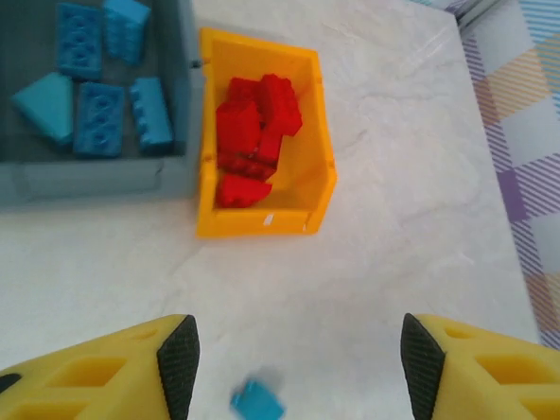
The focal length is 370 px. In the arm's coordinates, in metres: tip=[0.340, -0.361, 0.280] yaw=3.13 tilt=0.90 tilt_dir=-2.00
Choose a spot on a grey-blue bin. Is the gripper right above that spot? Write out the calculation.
Grey-blue bin: pixel (96, 179)
Spot straight below the gripper: (158, 330)
Offset right in the image ≈ -0.063 m
Offset up in the image ≈ 0.105 m
Image right, in the arm's axes = (cos(yaw), sin(yaw)) = (cos(3.13), sin(3.13)) = (-1.000, 0.012)
Image up, in the arm's axes = (-sin(yaw), cos(yaw)) = (-0.012, -1.000)
Move = offset right × image right + offset up × image up = -0.063 × (-1.000, 0.012) + 0.105 × (-0.012, -1.000) = (0.062, -0.106) m
Target = tip + move = (0.340, -0.361) + (0.062, -0.106) = (0.402, -0.467) m
Distance to move = √(0.062² + (-0.106)²) = 0.123 m
Lined up (within 0.02 m)? 0.123 ≥ 0.02, so no
